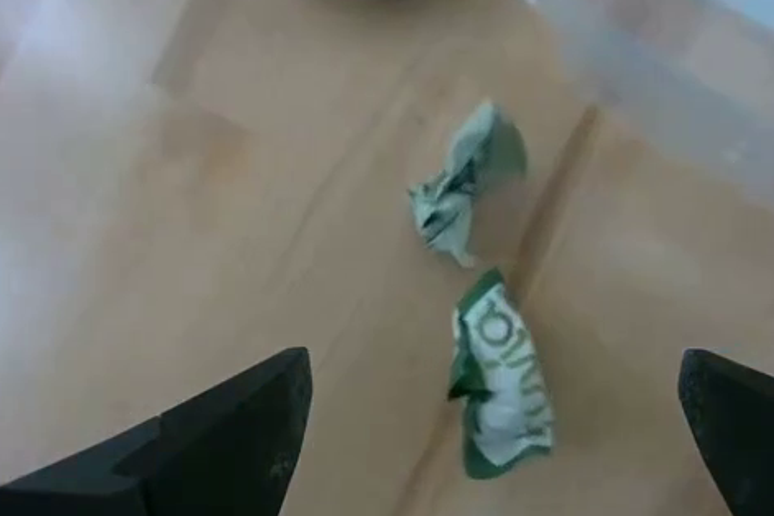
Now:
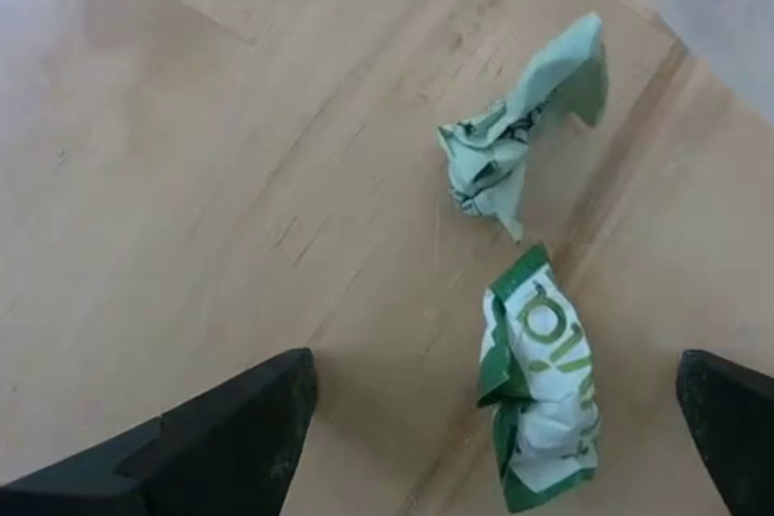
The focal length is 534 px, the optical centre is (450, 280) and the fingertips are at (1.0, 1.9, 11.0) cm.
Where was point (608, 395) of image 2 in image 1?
[566, 384]
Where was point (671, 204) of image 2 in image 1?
[598, 230]
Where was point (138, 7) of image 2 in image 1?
[197, 128]
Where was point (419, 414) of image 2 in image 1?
[410, 411]
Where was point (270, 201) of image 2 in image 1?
[292, 257]
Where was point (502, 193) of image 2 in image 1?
[452, 233]
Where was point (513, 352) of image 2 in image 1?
[473, 355]
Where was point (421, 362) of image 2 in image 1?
[409, 368]
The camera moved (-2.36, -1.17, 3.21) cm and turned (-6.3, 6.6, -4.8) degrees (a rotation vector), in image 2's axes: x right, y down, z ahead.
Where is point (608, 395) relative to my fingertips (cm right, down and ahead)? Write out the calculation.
Same point in image 1: (566, 384)
Lens distortion: small
Without the rotation = (566, 384) rotated by (6.3, -6.6, 4.8) degrees = (495, 329)
Shift in x = 495 - 608 = -113 px
Pixels from centre = 495 - 450 = 45 px
Depth = (focal length * move right - pixels from centre * move ahead) / shift = (534 * (-2.36) - 45 * 3.21) / (-113) = (-1260.24 - 144.45) / (-113) = -1404.69 / (-113) = 12.4 cm
Right of the camera = (x - centre x) * depth / focal length = (608 - 450) * 12.4 / 534 = 3.7 cm
Down from the camera = (y - centre y) * depth / focal length = (395 - 280) * 12.4 / 534 = 2.7 cm
Offset = (right, down, depth) - fingertips = (3.7, 2.7, 12.4) - (1.0, 1.9, 11.0) = (2.7, 0.8, 1.4) cm
Between the fingers? maybe
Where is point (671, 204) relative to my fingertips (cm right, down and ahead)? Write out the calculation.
Same point in image 1: (598, 230)
Lens distortion: small
Without the rotation = (598, 230) rotated by (6.3, -6.6, 4.8) degrees = (541, 182)
Shift in x = 541 - 671 = -130 px
Pixels from centre = 541 - 450 = 91 px
Depth = (focal length * move right - pixels from centre * move ahead) / shift = (534 * (-2.36) - 91 * 3.21) / (-130) = (-1260.24 - 292.11) / (-130) = -1552.35 / (-130) = 11.9 cm
Right of the camera = (x - centre x) * depth / focal length = (671 - 450) * 11.9 / 534 = 4.9 cm
Down from the camera = (y - centre y) * depth / focal length = (204 - 280) * 11.9 / 534 = -1.7 cm
Offset = (right, down, depth) - fingertips = (4.9, -1.7, 11.9) - (1.0, 1.9, 11.0) = (3.9, -3.6, 0.9) cm
Between the fingers? no
